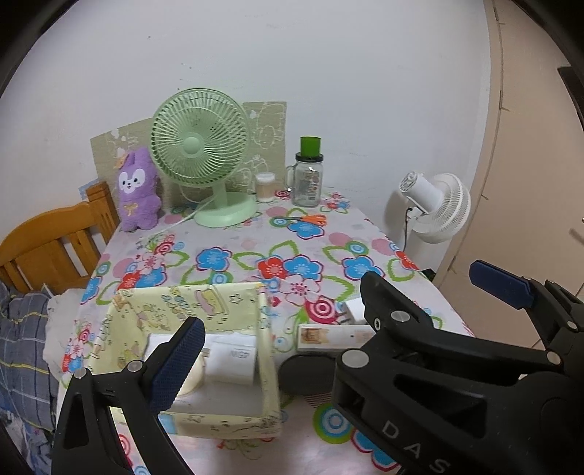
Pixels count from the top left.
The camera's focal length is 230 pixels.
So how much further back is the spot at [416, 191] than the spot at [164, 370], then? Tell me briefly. Around 58.6 cm deeper.
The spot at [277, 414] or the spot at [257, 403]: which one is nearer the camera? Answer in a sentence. The spot at [277, 414] is the nearer one.
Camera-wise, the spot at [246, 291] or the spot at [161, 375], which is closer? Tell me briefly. the spot at [161, 375]
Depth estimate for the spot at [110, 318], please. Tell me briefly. Roughly 18.8 cm from the viewpoint.
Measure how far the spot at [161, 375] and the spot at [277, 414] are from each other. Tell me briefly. Roughly 10.7 cm.
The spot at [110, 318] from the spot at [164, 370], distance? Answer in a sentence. It's about 20.5 cm.
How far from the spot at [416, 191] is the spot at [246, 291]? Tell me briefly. 67.2 cm or so.
